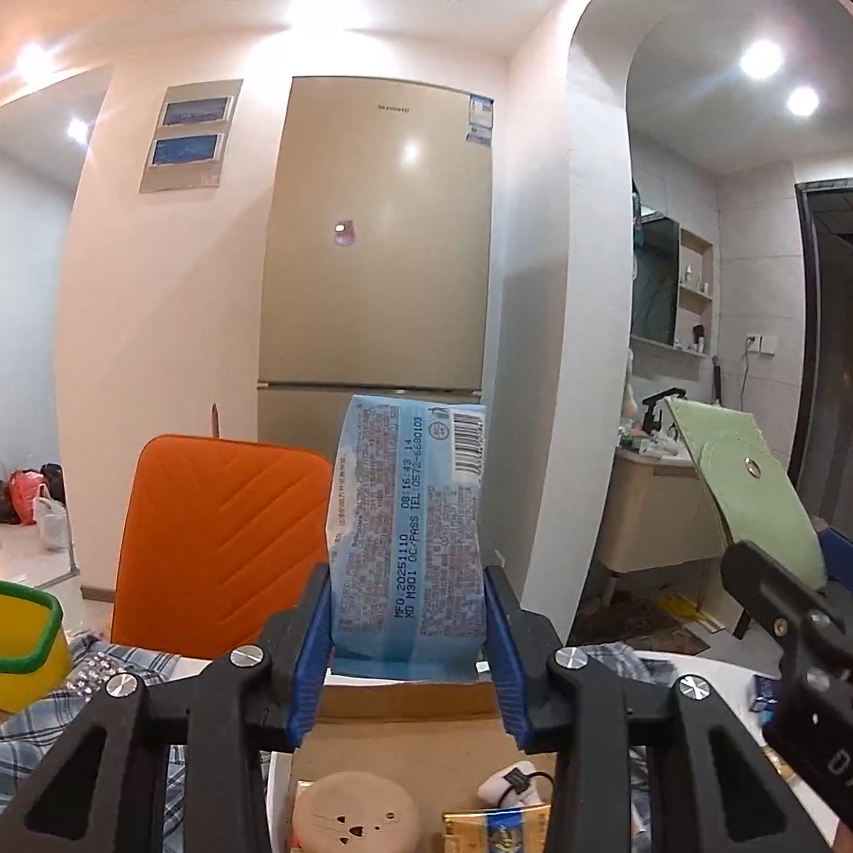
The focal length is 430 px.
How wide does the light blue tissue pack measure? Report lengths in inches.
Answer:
About 1.6 inches.
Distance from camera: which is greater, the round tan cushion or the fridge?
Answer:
The fridge.
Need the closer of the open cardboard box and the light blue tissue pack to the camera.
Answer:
The light blue tissue pack.
